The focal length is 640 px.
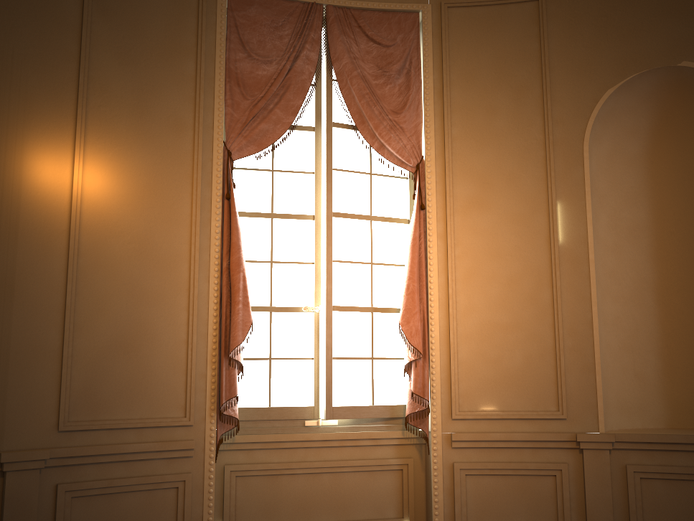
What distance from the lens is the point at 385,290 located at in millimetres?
4257

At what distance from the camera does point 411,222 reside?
13.5ft

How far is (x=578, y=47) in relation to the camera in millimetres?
4196

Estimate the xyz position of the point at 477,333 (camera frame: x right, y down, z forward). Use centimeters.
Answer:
(83, 46, 400)

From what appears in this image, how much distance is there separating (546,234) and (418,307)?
950 millimetres

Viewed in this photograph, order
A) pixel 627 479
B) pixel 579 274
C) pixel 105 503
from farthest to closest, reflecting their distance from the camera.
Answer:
pixel 579 274 → pixel 627 479 → pixel 105 503

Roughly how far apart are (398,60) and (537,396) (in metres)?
2.36

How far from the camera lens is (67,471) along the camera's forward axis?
330 cm

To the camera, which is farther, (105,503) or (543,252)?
(543,252)

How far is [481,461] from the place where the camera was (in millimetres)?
3848

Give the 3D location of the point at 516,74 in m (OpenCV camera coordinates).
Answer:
(1.13, -1.24, 4.27)

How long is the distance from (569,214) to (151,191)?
2566mm

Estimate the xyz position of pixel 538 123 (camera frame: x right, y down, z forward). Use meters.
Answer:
(1.26, -0.90, 4.18)

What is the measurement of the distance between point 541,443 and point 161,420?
7.35ft

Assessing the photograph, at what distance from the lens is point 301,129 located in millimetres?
4392

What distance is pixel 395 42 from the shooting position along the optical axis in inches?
171

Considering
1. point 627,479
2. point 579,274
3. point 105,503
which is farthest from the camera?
point 579,274

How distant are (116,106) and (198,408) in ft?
5.90

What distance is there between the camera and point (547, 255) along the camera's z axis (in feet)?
13.2

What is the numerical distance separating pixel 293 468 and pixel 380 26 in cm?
299

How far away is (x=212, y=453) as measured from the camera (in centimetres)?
365

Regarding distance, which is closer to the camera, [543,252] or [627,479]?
[627,479]
